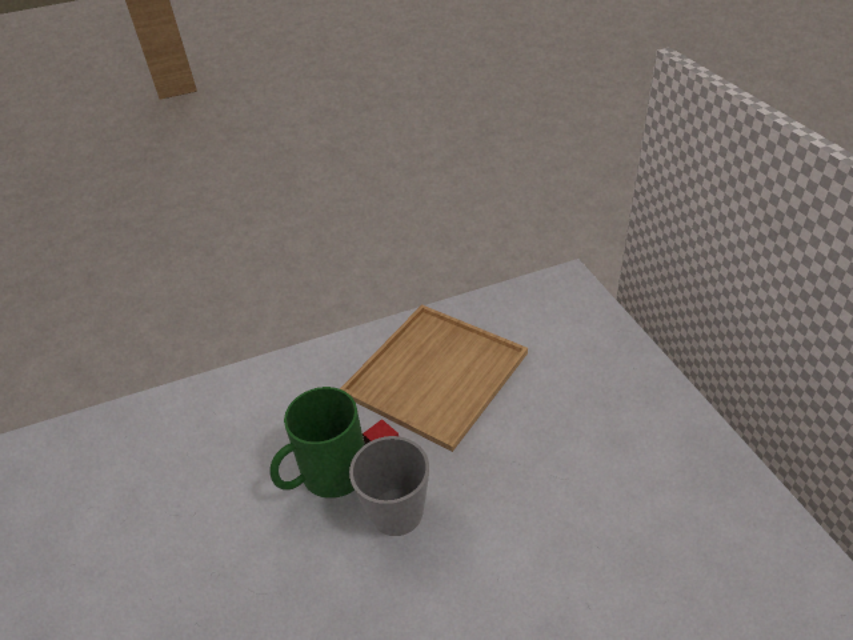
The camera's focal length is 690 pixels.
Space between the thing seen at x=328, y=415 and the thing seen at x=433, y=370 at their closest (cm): 5.6
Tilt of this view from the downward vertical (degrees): 47
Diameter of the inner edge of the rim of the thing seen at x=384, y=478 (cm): 7.9
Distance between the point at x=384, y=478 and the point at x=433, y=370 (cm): 20.2
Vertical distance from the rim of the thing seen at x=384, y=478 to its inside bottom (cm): 8.3
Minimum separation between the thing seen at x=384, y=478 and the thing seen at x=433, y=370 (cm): 7.3
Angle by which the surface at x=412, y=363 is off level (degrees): 0
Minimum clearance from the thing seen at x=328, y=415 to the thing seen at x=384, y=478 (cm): 1.7
